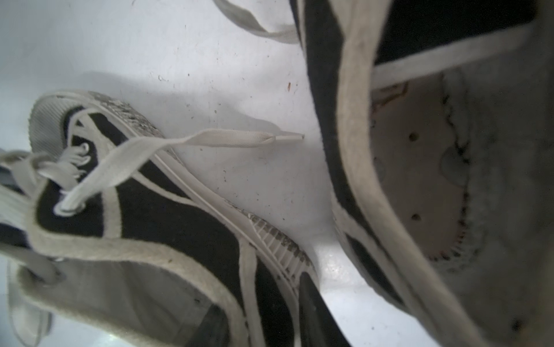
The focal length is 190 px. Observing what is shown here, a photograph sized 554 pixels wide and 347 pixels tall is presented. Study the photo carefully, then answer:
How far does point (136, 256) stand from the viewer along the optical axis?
71 mm

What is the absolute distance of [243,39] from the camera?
0.436 feet

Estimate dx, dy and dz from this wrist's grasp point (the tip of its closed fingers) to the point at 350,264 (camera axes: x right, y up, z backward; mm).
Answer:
(52, -5, -31)

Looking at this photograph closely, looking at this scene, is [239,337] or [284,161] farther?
[284,161]

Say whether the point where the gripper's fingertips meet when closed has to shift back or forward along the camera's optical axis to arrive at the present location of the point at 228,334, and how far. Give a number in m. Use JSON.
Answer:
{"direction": "back", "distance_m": 0.030}

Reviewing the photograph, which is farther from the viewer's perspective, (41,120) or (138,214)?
(41,120)

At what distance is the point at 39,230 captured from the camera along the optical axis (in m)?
0.07

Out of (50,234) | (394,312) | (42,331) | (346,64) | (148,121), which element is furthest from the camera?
(42,331)

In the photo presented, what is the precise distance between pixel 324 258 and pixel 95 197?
0.13 metres

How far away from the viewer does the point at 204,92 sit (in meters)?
0.14

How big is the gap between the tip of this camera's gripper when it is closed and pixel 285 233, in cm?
4.4

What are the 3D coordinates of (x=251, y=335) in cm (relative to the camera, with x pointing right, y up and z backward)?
(-0.6, -5.4, -7.0)

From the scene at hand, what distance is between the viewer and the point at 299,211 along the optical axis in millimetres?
133

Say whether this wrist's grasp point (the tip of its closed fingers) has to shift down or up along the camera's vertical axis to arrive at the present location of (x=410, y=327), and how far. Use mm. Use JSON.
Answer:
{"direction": "down", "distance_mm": 38}

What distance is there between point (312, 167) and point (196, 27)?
0.13 meters

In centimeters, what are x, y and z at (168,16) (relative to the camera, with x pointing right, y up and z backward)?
(-7.7, 11.1, -14.8)

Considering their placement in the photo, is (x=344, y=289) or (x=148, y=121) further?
(x=148, y=121)

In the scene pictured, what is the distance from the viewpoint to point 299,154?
0.13 metres

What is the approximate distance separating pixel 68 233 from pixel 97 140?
76 millimetres

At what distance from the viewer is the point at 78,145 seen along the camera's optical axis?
0.414 ft

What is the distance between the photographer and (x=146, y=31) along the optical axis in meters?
0.15

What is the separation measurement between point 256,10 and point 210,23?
3.5cm

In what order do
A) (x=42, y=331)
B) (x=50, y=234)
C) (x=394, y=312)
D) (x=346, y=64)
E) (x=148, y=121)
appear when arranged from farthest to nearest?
1. (x=42, y=331)
2. (x=148, y=121)
3. (x=394, y=312)
4. (x=50, y=234)
5. (x=346, y=64)

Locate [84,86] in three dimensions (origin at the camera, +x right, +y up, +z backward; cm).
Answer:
(-17.0, 7.4, -17.8)

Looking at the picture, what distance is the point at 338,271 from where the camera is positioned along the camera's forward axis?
12.9cm

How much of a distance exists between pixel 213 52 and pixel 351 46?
4.84 inches

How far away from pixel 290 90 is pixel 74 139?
0.15 meters
